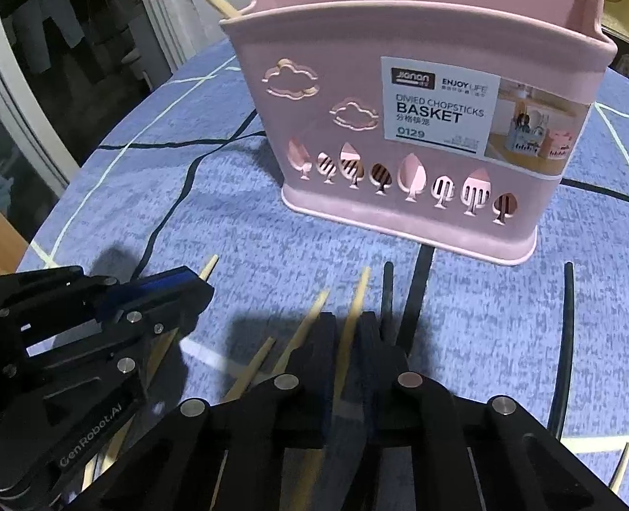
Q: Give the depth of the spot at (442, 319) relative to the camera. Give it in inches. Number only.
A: 4.6
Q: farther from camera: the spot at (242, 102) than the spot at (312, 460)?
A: yes
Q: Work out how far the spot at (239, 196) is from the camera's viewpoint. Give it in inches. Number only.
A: 7.3
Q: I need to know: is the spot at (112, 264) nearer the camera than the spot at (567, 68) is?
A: no
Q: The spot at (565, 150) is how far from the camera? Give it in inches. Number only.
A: 2.8
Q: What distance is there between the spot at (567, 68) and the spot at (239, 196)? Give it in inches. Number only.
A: 7.0
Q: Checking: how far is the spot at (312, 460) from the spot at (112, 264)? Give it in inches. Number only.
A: 7.1
